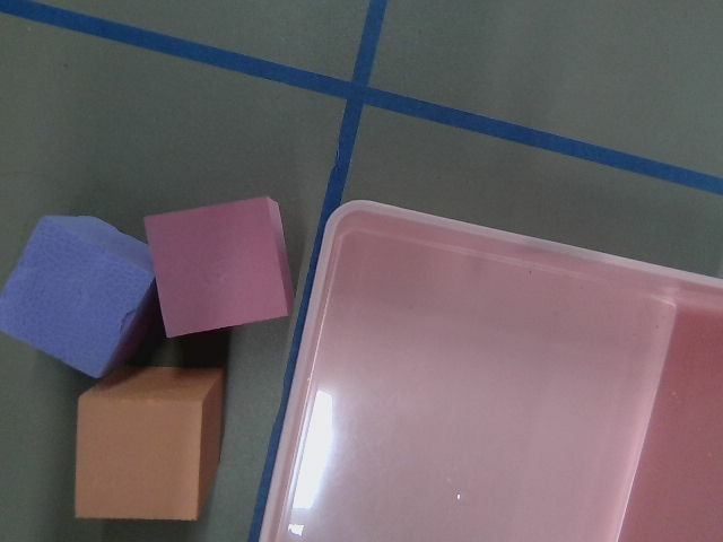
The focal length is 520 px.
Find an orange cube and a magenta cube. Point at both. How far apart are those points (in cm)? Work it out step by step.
Orange cube: at (149, 422), depth ~ 25.1 cm
Magenta cube: at (219, 254), depth ~ 24.3 cm
Offset in the image plane ~ 8.8 cm
Depth offset = 25.1 - 24.3 = 0.8 cm
Distance = sqrt(offset in the image plane**2 + depth offset**2) = sqrt(8.8**2 + 0.8**2) = 8.8 cm
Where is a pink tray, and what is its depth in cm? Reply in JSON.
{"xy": [501, 386], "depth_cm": 32.4}
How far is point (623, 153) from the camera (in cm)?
31.9
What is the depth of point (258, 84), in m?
0.30
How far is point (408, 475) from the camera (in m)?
0.32
